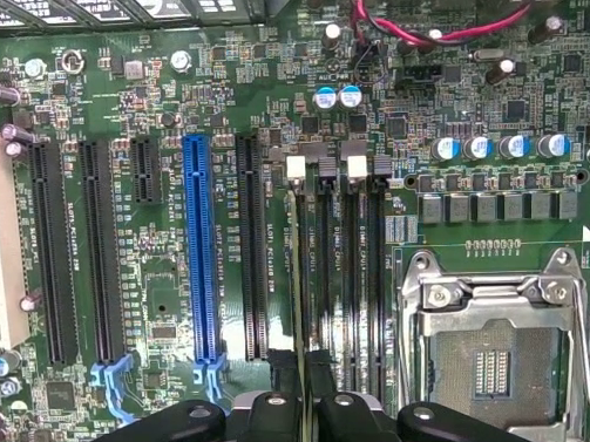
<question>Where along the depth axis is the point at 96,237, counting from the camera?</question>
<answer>approx. 0.19m</answer>
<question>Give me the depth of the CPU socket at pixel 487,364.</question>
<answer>approx. 0.19m</answer>
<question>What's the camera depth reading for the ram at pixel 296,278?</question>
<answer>approx. 0.19m</answer>
